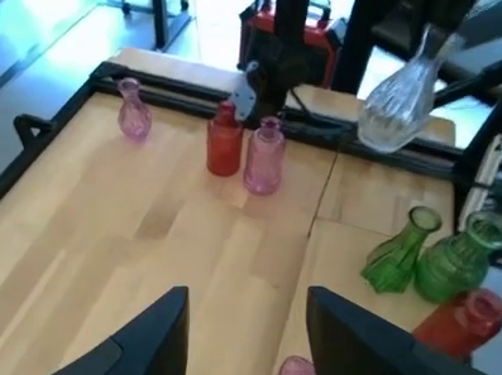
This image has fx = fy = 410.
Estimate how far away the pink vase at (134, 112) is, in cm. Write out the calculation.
Real size: about 10.9 cm
Endpoints: (134, 78), (134, 139)
Size in pixels = 139 - 78 = 61 px
Depth = focal length * real size / size in pixels = 410 * 10.9 / 61 = 73.3 cm
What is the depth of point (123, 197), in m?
0.685
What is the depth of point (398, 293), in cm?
53.6
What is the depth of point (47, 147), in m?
0.754
